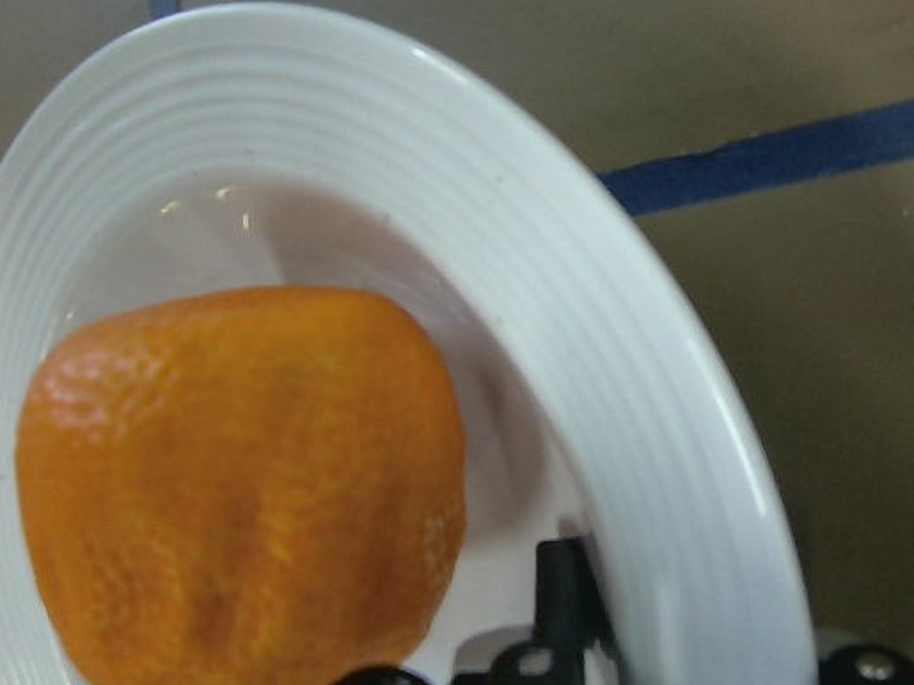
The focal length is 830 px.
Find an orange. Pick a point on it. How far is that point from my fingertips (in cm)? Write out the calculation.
Where the fingertips would meet: at (609, 591), depth: about 16.0 cm
Orange: at (238, 458), depth: about 12.9 cm
Forward = object depth - fingertip depth = 12.9 - 16.0 = -3.1 cm
Right of the fingertips: about -6.0 cm
Down from the fingertips: about -3.2 cm
Total distance = sqrt(forward^2 + right^2 + down^2) = sqrt((-3.1)^2 + (-6.0)^2 + (-3.2)^2) = 7.5 cm
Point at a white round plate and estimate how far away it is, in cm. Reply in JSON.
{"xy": [238, 144], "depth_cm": 15.5}
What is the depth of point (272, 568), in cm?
12.7
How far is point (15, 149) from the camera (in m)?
0.175
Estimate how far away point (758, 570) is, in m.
0.117
